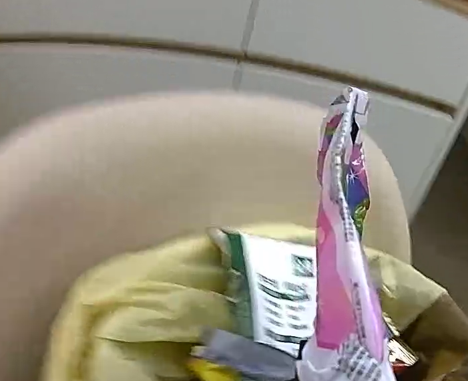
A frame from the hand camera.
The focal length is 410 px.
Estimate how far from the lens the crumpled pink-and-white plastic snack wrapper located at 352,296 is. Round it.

about 3 in

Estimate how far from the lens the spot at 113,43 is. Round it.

about 27 in

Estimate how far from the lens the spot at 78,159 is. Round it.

about 8 in

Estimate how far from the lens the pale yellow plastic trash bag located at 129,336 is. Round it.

about 7 in

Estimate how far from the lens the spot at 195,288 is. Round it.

about 9 in

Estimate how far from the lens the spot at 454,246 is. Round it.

about 62 in

